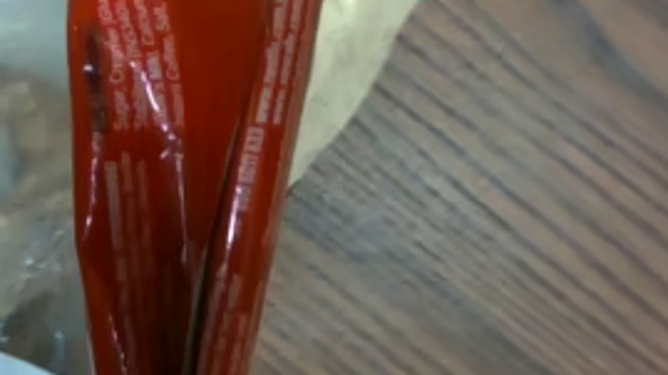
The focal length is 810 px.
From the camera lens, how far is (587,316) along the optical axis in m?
0.18

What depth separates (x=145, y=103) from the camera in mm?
80

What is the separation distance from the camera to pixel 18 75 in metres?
0.14

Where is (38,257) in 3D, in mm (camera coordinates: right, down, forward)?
(-54, 13, 142)

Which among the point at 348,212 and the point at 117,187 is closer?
the point at 117,187

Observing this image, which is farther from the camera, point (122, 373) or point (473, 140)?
point (473, 140)

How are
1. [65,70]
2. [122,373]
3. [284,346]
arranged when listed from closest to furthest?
1. [122,373]
2. [65,70]
3. [284,346]

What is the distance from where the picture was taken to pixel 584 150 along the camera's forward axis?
183mm

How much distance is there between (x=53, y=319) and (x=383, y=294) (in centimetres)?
7.0

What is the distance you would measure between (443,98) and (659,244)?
0.06 metres

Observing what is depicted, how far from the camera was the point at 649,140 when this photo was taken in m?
0.18

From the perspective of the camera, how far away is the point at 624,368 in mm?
184

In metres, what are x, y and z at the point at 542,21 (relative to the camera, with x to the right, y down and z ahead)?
(0.043, -0.035, 0.182)

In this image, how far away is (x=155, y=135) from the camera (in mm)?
80

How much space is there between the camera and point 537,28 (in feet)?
0.59

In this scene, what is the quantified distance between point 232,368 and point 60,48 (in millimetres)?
90

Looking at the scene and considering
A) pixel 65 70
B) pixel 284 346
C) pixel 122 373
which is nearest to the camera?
pixel 122 373

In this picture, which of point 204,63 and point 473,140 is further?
point 473,140

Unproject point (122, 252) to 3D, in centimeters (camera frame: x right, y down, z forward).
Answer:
(-2.1, 0.7, 7.9)

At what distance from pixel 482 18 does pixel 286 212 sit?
59mm

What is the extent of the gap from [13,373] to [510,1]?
12.7 centimetres

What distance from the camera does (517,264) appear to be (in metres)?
0.18
